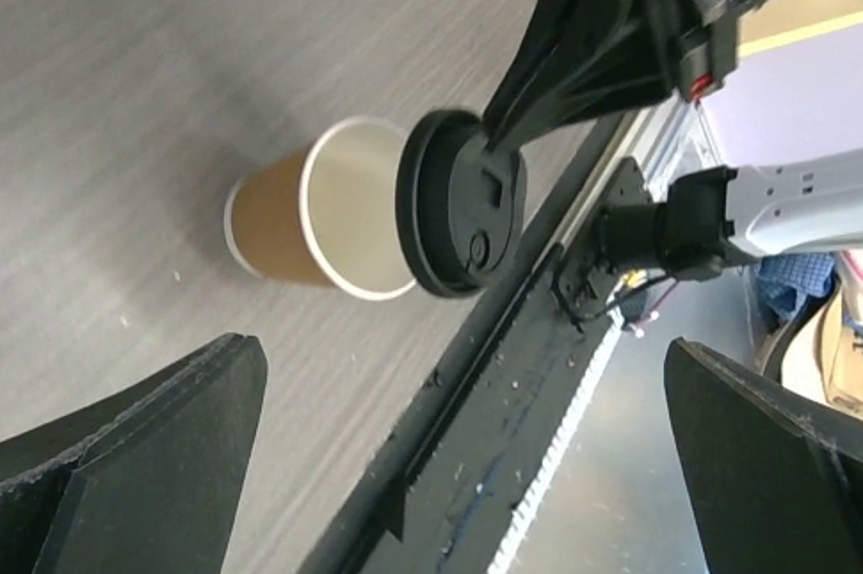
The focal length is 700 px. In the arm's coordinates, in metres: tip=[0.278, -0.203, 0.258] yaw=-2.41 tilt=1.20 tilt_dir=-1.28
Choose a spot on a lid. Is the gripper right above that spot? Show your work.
Lid: pixel (459, 198)
Where the gripper would land: (56, 349)
Error right in the image: about 0.103 m
Error up in the image: about 0.064 m
Image right, in the arm's axes = (cos(yaw), sin(yaw)) = (cos(-2.41), sin(-2.41)) = (-0.744, -0.668)
Image up, in the arm's axes = (-sin(yaw), cos(yaw)) = (0.668, -0.744)
Move = error right * image right + error up * image up = 0.103 * (-0.744, -0.668) + 0.064 * (0.668, -0.744) = (-0.034, -0.116) m
Goal = tip + move = (0.278, -0.203) + (-0.034, -0.116) = (0.244, -0.319) m
Length of the move = sqrt((-0.034)^2 + (-0.116)^2) = 0.121 m
Lined up (within 0.02 m)? 0.121 >= 0.02, so no
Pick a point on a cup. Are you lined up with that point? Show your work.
Cup: pixel (308, 223)
Where the gripper would land: (56, 349)
Error right in the image: about 0.070 m
Error up in the image: about 0.055 m
Image right, in the arm's axes = (cos(yaw), sin(yaw)) = (cos(-2.41), sin(-2.41)) = (-0.744, -0.668)
Image up, in the arm's axes = (-sin(yaw), cos(yaw)) = (0.668, -0.744)
Move = error right * image right + error up * image up = 0.070 * (-0.744, -0.668) + 0.055 * (0.668, -0.744) = (-0.015, -0.088) m
Goal = tip + move = (0.278, -0.203) + (-0.015, -0.088) = (0.263, -0.291) m
Length of the move = sqrt((-0.015)^2 + (-0.088)^2) = 0.089 m
Lined up (within 0.02 m)? 0.089 >= 0.02, so no
